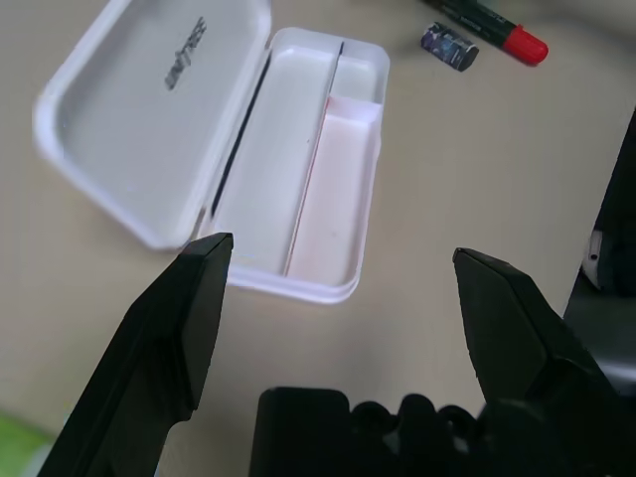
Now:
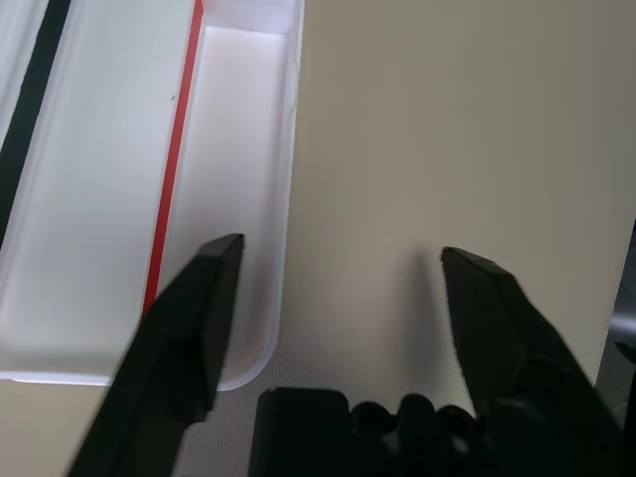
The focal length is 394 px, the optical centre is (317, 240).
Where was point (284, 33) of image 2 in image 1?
[370, 122]
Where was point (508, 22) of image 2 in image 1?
[506, 128]
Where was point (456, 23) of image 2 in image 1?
[473, 126]
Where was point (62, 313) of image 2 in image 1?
[240, 254]
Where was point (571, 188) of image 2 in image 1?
[543, 225]
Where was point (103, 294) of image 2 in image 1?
[262, 248]
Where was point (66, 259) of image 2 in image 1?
[244, 227]
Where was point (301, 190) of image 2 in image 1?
[375, 208]
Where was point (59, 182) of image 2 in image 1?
[242, 188]
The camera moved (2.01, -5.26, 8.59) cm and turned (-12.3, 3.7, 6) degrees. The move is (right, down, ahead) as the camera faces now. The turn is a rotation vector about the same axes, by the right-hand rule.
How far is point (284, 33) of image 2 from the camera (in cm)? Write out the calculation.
Same point in image 1: (370, 122)
Lens distortion: small
Corrected for the turn = (370, 122) rotated by (12.3, -3.7, -6) degrees = (330, 19)
Shift in x = 330 − 284 = 46 px
Pixels from centre = 330 − 317 = 13 px
Depth = (focal length × move right − pixels from centre × move ahead) ÷ shift = (394 × 2.01 − 13 × 8.59) ÷ 46 = (791.94 − 111.67) ÷ 46 = 680.27 ÷ 46 = 14.8 cm
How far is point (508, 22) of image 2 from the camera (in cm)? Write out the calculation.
Same point in image 1: (506, 128)
Lens distortion: small
Corrected for the turn = (506, 128) rotated by (12.3, -3.7, -6) degrees = (474, 14)
Shift in x = 474 − 508 = -34 px
Pixels from centre = 474 − 317 = 157 px
Depth = (focal length × move right − pixels from centre × move ahead) ÷ shift = (394 × 2.01 − 157 × 8.59) ÷ (-34) = (791.94 − 1348.63) ÷ (-34) = -556.69 ÷ (-34) = 16.4 cm
